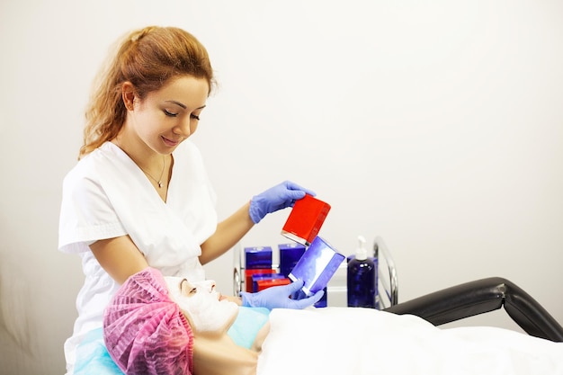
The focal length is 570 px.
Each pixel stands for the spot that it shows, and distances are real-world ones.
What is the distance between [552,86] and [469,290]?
1.17 m

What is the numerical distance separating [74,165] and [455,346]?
1626 millimetres

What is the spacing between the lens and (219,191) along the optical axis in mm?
2303

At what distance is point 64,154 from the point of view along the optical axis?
224cm

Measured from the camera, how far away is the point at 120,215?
4.68 ft

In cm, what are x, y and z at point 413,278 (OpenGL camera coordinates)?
(56, -39, -242)

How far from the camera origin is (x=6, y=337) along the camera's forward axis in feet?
7.85

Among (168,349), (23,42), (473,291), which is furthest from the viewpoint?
(23,42)

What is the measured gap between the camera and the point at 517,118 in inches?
90.3

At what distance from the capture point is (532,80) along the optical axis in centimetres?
227

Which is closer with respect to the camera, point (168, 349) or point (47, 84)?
point (168, 349)

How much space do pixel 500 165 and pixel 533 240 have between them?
365 mm

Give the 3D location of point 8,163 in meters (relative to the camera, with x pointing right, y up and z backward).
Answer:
(-1.08, 0.10, -2.25)

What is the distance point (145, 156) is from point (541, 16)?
1641 mm

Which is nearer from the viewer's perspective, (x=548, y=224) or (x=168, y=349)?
(x=168, y=349)

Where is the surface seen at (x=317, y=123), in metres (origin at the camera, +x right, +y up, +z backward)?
(0.14, 0.25, -2.26)

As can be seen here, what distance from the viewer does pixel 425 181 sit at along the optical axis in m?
2.32

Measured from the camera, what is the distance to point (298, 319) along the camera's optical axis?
132cm

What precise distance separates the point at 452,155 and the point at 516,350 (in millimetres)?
1215

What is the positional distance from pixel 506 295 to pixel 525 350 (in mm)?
298

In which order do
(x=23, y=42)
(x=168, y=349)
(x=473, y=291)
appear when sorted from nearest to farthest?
(x=168, y=349)
(x=473, y=291)
(x=23, y=42)

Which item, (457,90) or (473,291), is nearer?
(473,291)

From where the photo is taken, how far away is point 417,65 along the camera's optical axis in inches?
88.0
